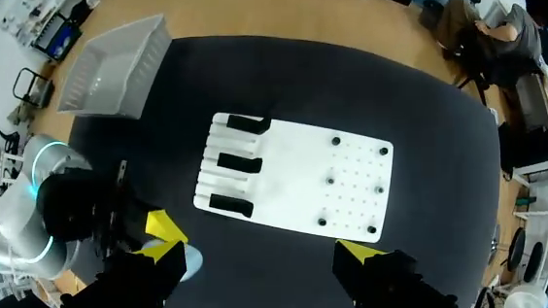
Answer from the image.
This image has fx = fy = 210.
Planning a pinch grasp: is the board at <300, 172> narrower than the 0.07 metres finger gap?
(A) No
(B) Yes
A
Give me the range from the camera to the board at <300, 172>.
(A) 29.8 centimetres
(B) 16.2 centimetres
A
